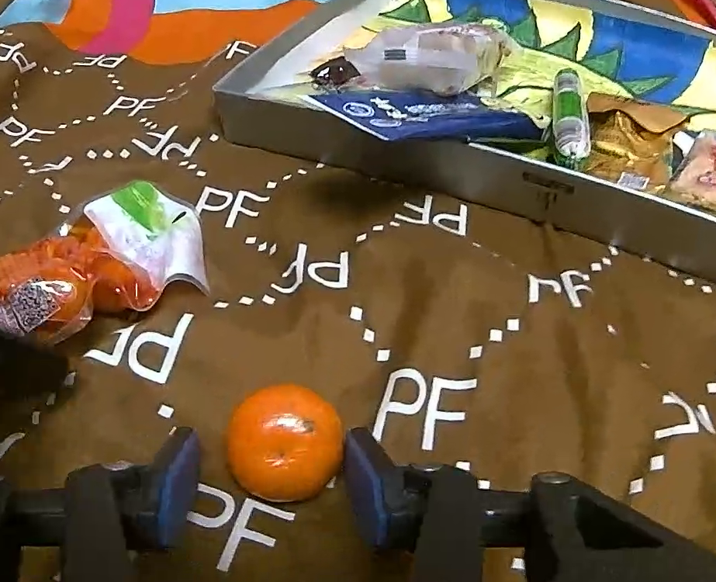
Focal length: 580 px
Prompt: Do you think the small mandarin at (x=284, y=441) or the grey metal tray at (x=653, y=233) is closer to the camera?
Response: small mandarin

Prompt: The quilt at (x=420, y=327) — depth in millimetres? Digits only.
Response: 198

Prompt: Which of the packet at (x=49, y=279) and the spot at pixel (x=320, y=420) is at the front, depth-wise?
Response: spot at pixel (x=320, y=420)

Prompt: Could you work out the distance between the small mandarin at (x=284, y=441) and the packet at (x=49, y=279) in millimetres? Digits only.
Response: 93

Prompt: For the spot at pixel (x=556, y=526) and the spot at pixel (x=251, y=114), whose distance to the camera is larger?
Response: spot at pixel (x=251, y=114)

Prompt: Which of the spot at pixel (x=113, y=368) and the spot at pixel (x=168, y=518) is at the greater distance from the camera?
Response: spot at pixel (x=113, y=368)

